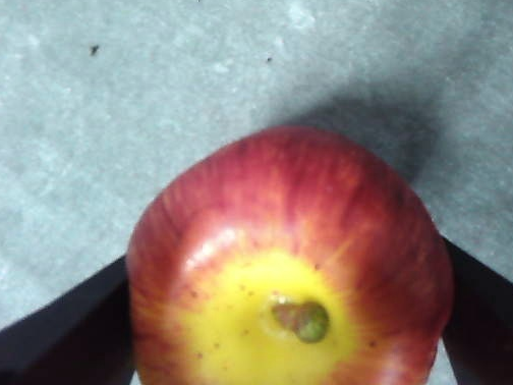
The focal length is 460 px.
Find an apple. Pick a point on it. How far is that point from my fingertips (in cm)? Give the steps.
Where the fingertips would meet: at (295, 249), depth ~ 12.3 cm
Apple: at (287, 263), depth ~ 8.3 cm
Ahead = object depth - fingertip depth = 8.3 - 12.3 = -4.0 cm
Right of the fingertips ~ -0.2 cm
Down from the fingertips ~ -0.7 cm
Distance = sqrt(ahead**2 + right**2 + down**2) = sqrt((-4.0)**2 + (-0.2)**2 + (-0.7)**2) = 4.1 cm
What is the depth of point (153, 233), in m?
0.09
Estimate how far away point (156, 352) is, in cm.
8.6
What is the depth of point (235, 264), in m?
0.08
